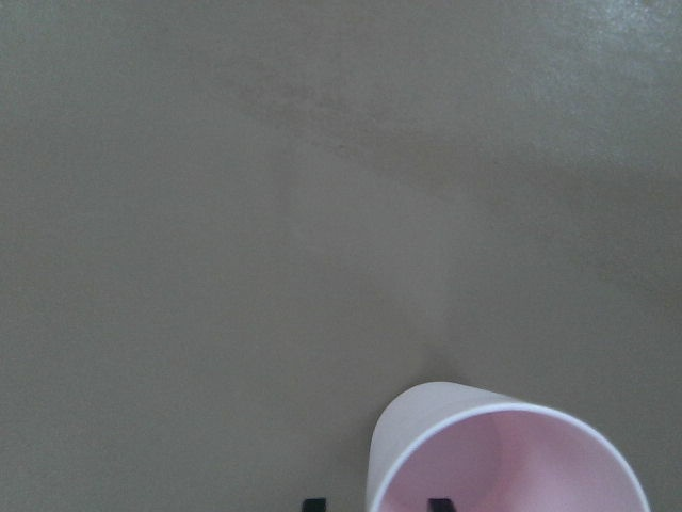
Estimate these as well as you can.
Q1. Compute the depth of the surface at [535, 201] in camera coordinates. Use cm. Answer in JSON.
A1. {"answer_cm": 21.5}

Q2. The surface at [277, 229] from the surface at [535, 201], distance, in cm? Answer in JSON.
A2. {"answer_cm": 11.2}

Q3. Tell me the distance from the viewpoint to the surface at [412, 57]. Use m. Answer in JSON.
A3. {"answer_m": 0.217}

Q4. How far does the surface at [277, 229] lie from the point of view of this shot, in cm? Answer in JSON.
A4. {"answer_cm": 21.0}

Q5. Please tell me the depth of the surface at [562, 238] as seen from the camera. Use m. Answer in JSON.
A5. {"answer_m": 0.214}

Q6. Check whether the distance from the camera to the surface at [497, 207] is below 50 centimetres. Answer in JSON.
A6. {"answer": true}

